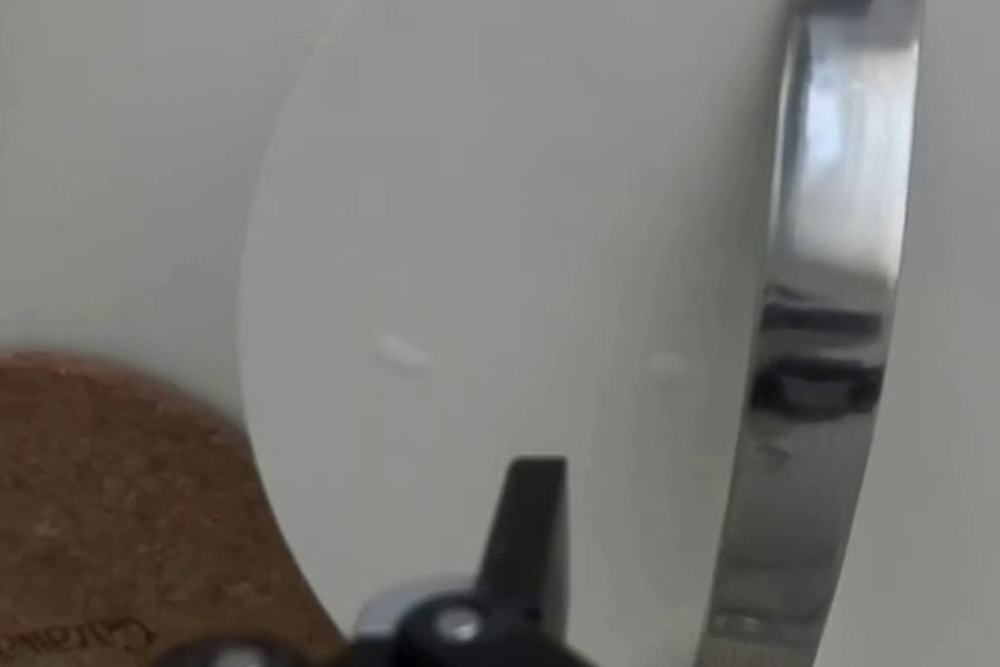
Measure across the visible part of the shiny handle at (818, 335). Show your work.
Actual size ~ 1.9 cm
Edges: (756, 326), (887, 345)
Size in the image = sqrt((887 - 756)**2 + (345 - 326)**2) = 132 px
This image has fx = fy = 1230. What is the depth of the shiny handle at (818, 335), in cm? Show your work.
Distance from the camera = focal length * actual size / size in the image = 1230 * 1.9 / 132 = 17.7 cm
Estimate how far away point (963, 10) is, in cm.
20.0
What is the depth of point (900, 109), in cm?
18.1
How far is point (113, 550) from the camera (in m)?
0.368
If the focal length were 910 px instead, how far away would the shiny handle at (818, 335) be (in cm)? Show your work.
Distance from the camera = focal length * actual size / size in the image = 910 * 1.9 / 132 = 13.1 cm
